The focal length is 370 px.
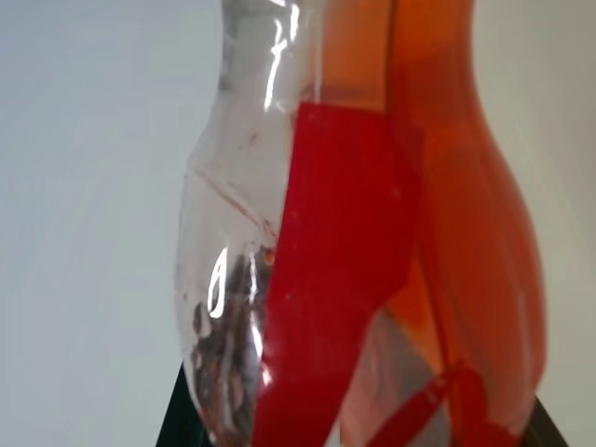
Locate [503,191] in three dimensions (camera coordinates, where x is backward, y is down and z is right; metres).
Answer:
(-0.212, -0.020, 0.119)

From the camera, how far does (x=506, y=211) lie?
0.211 m

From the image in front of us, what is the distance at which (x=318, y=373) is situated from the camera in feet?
0.204

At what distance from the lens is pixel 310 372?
6.2cm

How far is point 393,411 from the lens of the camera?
59 mm

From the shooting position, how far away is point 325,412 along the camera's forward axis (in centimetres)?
5.7

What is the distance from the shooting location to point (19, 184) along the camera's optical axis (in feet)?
1.208

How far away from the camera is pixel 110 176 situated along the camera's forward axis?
358 mm

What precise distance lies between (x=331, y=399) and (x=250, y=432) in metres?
0.014

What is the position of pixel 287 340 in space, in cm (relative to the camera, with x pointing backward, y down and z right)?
(-6.9, 2.2, -0.2)

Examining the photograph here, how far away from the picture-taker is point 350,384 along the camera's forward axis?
0.206 ft

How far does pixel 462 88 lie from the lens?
0.706 feet

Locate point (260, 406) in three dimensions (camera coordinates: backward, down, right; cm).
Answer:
(-5.5, 2.7, -0.6)
